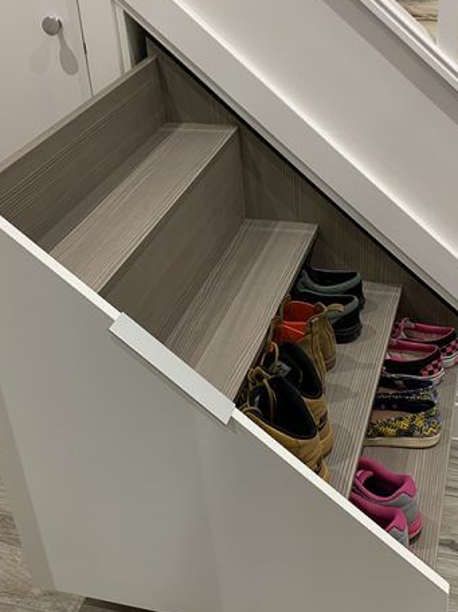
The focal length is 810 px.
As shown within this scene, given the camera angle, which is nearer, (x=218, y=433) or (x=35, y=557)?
(x=218, y=433)

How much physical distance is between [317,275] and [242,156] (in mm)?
329

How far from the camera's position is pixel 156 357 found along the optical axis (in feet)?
3.59

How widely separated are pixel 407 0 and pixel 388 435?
3.55ft

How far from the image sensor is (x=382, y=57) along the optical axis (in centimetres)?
156

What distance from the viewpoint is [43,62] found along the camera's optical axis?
70.6 inches

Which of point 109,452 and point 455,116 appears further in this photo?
point 455,116

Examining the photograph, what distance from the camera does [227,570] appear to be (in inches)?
49.4

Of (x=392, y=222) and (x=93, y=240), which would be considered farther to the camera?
(x=392, y=222)

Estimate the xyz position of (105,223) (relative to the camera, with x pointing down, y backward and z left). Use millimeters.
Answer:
(-150, -1482, 225)

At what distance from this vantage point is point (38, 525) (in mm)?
1366

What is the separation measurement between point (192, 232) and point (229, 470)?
2.15ft

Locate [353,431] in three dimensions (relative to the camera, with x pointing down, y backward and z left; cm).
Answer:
(24, -155, -24)

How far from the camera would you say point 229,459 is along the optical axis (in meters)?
1.14

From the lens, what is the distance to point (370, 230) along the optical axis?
174 cm

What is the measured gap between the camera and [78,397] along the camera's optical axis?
118cm

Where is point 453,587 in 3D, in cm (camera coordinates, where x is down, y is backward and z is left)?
(54, -155, -43)

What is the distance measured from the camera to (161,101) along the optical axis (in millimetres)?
1853

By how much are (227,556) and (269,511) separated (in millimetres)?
127

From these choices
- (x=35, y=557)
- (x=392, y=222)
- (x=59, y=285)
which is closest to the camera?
(x=59, y=285)

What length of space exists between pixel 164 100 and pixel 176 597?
1.09 metres

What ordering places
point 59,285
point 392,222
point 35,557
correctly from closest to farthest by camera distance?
1. point 59,285
2. point 35,557
3. point 392,222

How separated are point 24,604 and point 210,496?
0.63m
